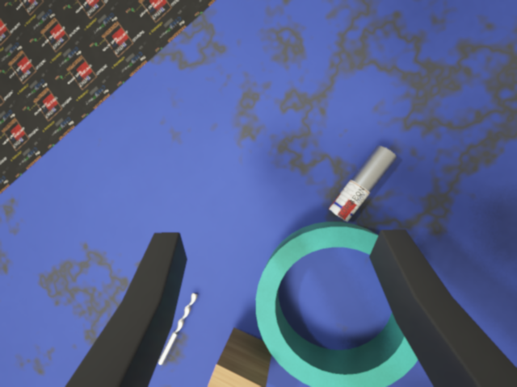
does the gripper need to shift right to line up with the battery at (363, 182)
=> Yes
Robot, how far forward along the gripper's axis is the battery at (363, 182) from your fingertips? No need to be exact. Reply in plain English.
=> The approach-axis offset between the TCP and the battery at (363, 182) is 6 cm.
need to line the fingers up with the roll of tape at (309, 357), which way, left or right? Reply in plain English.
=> Horizontally, the roll of tape at (309, 357) is offset from the gripper to the right.
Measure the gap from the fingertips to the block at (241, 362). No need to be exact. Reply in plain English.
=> The block at (241, 362) is located 10 cm from the end effector's fingertips.
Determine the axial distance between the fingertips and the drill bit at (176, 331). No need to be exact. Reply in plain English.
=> The forward distance from the fingertips along the approach axis to the drill bit at (176, 331) is 2 cm.
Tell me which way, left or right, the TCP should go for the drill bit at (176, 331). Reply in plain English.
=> Horizontally, the drill bit at (176, 331) is offset from the gripper to the left.
